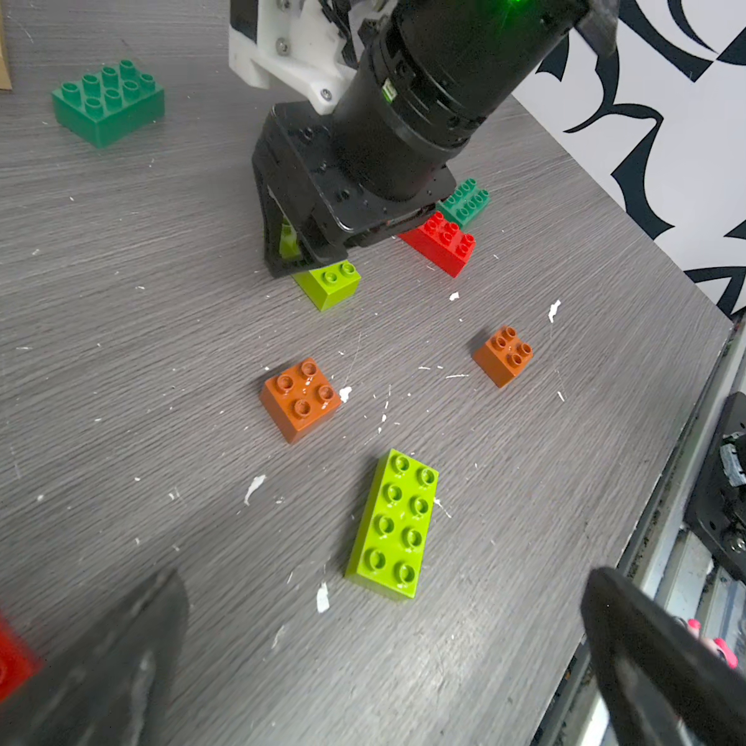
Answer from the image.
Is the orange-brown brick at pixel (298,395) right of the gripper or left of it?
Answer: left
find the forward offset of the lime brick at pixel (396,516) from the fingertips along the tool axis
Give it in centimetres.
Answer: 9.7
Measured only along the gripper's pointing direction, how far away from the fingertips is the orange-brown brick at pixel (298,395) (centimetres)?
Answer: 13.3
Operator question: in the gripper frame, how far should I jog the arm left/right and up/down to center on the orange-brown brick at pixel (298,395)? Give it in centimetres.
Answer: 4.3 to the left / 3.2 down
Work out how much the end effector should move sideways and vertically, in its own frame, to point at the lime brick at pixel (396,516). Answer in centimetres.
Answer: 1.0 to the right / 8.0 down
